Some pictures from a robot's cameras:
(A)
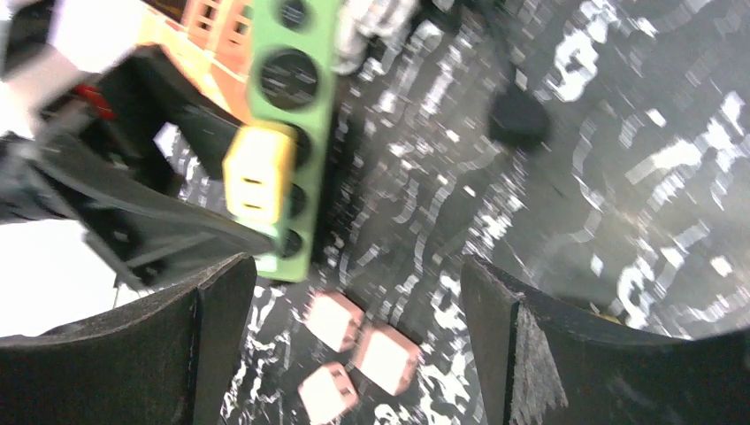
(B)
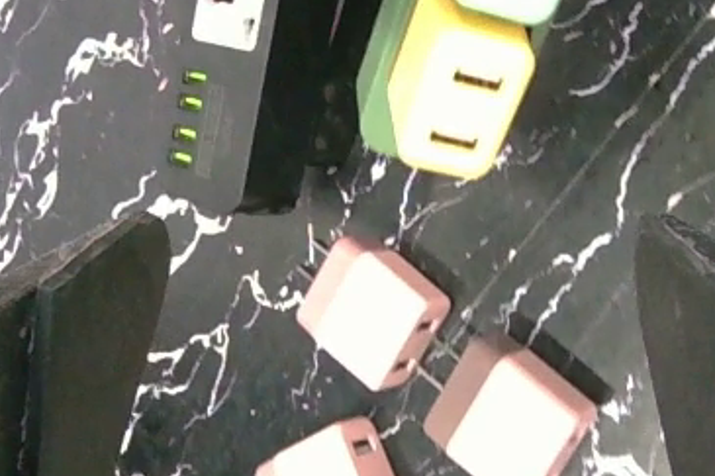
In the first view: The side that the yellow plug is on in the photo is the left.
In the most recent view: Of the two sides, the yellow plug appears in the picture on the right.
